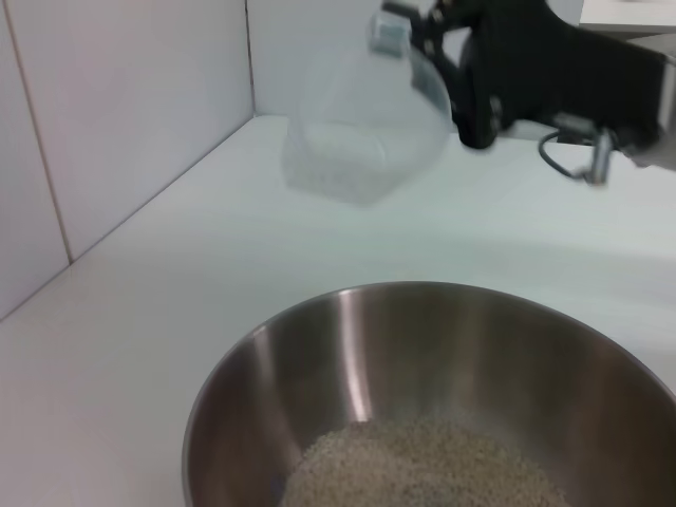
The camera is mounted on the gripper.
[request] How far off is the point at [18, 80] from whoever took this picture in mm?
[reply] 472 mm
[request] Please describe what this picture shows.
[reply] A metal bowl containing a pale, grainy material stands on a white surface, while a blurred black gripper holds a translucent container above it.
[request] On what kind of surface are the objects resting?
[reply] A plain white surface.
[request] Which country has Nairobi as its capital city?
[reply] Nairobi is the capital city of Kenya.
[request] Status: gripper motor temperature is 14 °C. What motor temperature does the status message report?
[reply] The reported gripper motor temperature is 14 °C.
